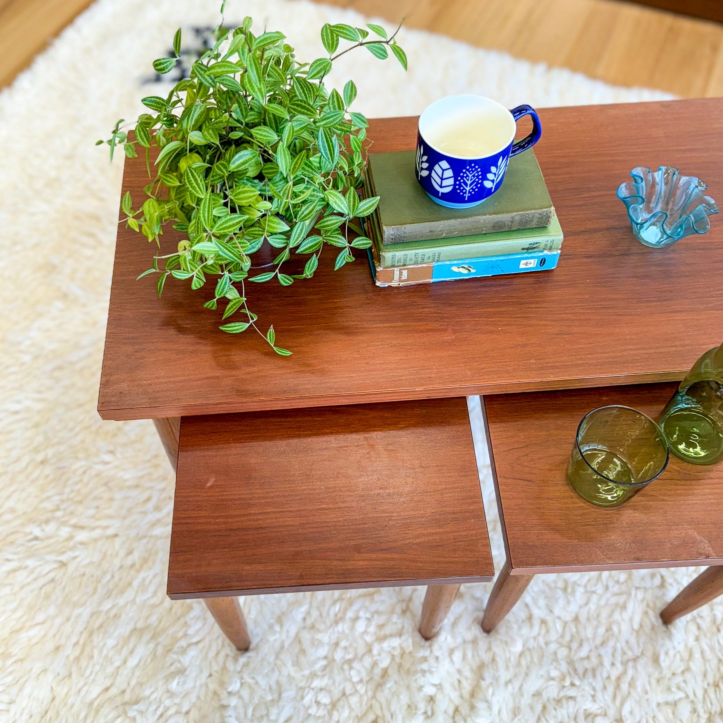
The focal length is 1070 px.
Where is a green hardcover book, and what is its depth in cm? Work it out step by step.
Location: (461, 243)
Edges: (376, 246), (561, 240)
Span in the image = sqrt((561 - 376)**2 + (246 - 240)**2) = 185 px
Real span ~ 17.4 cm
Distance from the camera = focal length * real span / span in the image = 1070 * 17.4 / 185 = 100.6 cm
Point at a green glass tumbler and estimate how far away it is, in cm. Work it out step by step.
Location: (616, 455)
Edges: (581, 497), (648, 417)
Span in the image = sqrt((648 - 581)**2 + (497 - 417)**2) = 104 px
Real span ~ 9.5 cm
Distance from the camera = focal length * real span / span in the image = 1070 * 9.5 / 104 = 97.7 cm
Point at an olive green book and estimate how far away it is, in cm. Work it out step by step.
Location: (453, 222)
Edges: (372, 193), (552, 203)
Span in the image = sqrt((552 - 372)**2 + (203 - 193)**2) = 180 px
Real span ~ 16.7 cm
Distance from the camera = focal length * real span / span in the image = 1070 * 16.7 / 180 = 99.3 cm
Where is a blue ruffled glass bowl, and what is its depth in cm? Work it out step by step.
Location: (666, 205)
Edges: (617, 193), (716, 212)
Span in the image = sqrt((716 - 617)**2 + (212 - 193)**2) = 101 px
Real span ~ 10.0 cm
Distance from the camera = focal length * real span / span in the image = 1070 * 10.0 / 101 = 105.9 cm
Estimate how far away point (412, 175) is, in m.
1.021
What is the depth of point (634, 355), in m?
0.985
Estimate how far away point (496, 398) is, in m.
1.007
